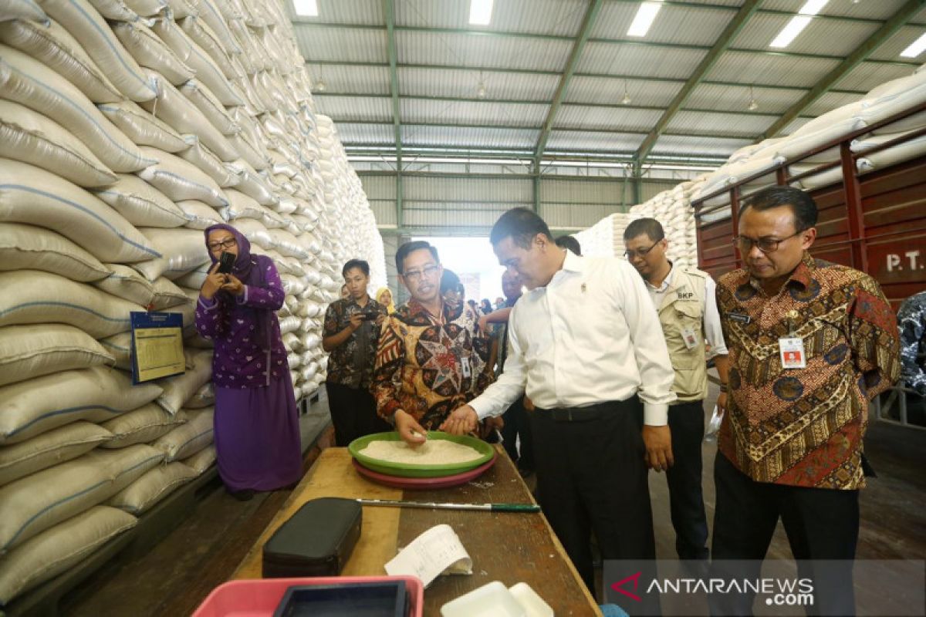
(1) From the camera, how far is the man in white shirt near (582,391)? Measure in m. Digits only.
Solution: 1.72
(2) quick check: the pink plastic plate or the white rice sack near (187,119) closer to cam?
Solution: pink plastic plate
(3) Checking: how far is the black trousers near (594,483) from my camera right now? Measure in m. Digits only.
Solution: 1.74
